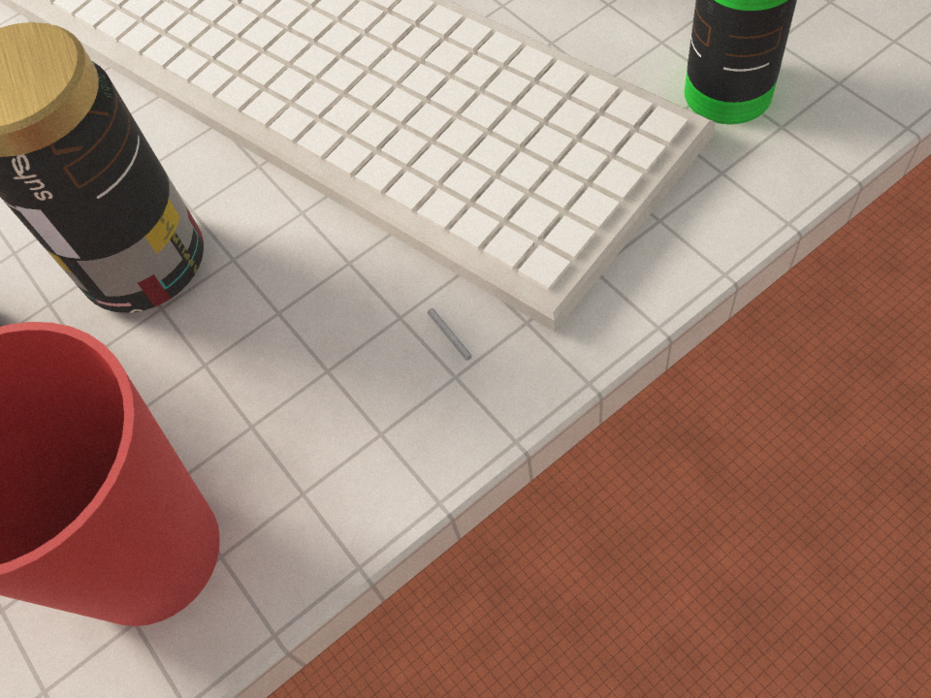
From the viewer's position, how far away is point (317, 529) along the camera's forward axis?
374 millimetres

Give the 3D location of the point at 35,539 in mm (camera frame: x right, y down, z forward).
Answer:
(-160, 71, 349)

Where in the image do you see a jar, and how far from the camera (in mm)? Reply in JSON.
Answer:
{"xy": [88, 174], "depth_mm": 355}

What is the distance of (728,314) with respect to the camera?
426 millimetres

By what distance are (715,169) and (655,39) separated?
90 mm

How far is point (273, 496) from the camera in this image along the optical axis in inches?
15.06

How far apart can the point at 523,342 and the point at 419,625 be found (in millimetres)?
851

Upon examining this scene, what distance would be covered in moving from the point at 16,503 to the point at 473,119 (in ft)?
0.849

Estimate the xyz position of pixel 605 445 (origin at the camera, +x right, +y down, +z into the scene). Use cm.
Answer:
(19.0, 13.1, 126.5)

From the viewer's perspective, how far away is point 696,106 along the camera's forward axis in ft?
1.482

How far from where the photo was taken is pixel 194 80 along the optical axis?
48.1 centimetres

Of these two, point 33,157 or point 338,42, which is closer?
point 33,157

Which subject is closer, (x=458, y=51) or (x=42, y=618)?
(x=42, y=618)

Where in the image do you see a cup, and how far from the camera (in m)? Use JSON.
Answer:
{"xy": [63, 465], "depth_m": 0.355}

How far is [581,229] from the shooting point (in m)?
0.410

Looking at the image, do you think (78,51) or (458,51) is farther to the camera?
(458,51)

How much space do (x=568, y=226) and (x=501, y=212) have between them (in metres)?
0.031

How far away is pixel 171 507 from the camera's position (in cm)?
31.4

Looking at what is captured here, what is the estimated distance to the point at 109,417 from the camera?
34.1 centimetres
